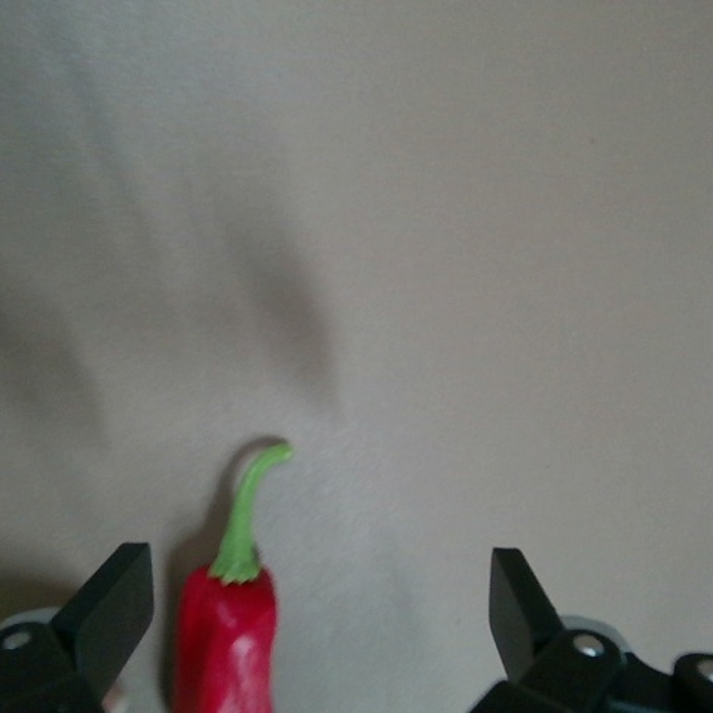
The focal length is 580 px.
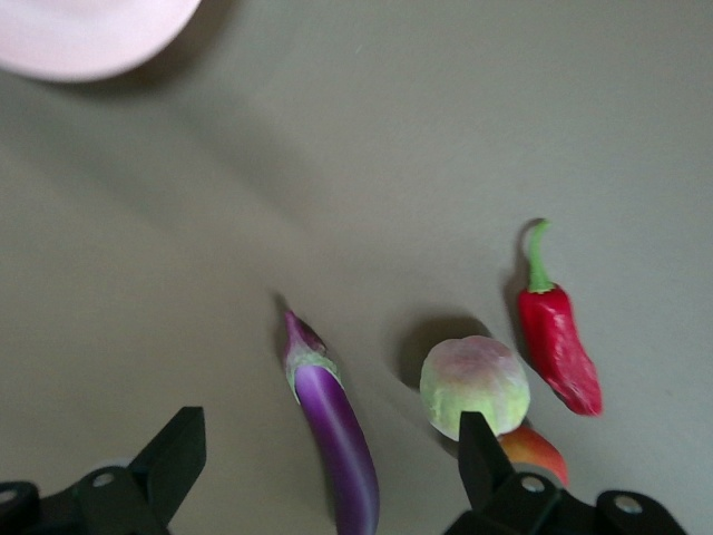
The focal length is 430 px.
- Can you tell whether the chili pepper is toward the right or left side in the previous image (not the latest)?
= left
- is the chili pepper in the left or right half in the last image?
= right
